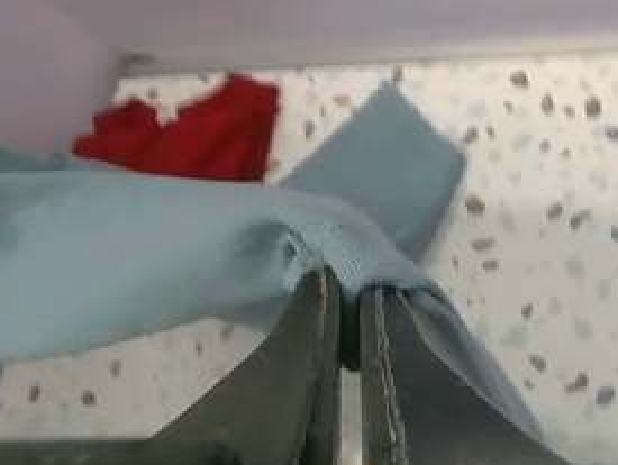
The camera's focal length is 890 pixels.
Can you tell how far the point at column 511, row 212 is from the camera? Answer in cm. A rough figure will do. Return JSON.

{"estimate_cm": 73}

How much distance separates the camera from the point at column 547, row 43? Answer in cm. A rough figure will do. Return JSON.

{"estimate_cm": 79}

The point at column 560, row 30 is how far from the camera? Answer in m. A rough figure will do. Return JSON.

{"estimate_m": 0.79}

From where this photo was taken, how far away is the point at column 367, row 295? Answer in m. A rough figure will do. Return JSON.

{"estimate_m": 0.13}

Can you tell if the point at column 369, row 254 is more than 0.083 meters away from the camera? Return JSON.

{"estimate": true}

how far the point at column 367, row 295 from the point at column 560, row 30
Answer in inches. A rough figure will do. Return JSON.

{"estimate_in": 28}

